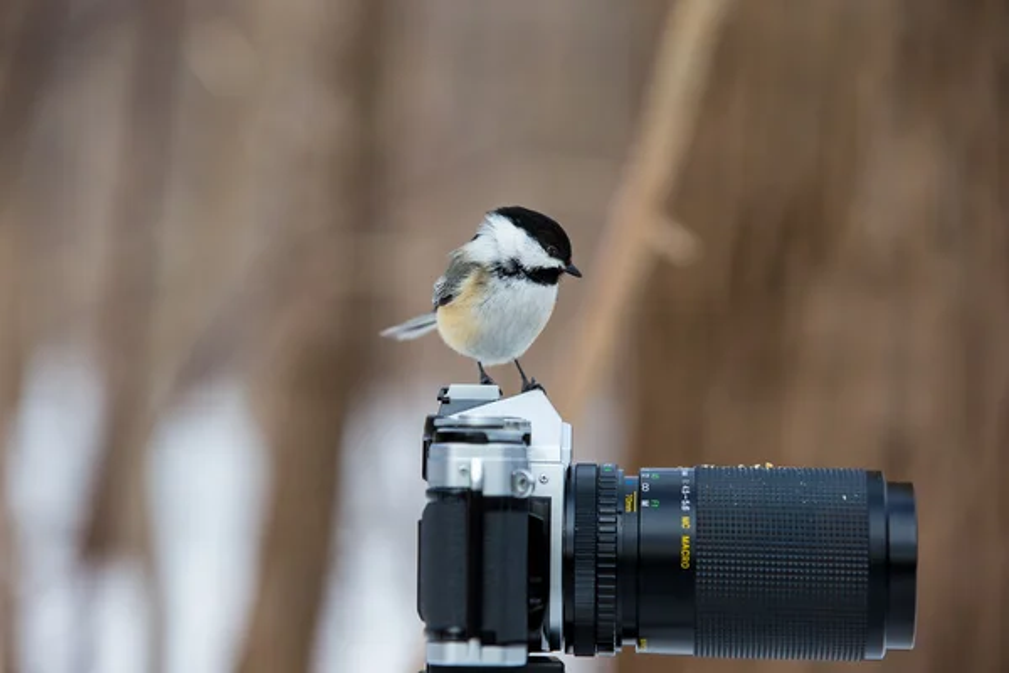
Between the telephoto zoom lens at (739,562) and the black-capped chickadee at (498,290), the more distant from the lens is the black-capped chickadee.
Out of the ribbed rubber grip on lens at (781,562) and point (851,370), the one further from the camera is point (851,370).
Going straight from the telephoto zoom lens at (739,562) to the black-capped chickadee at (498,290) covers 0.176 metres.
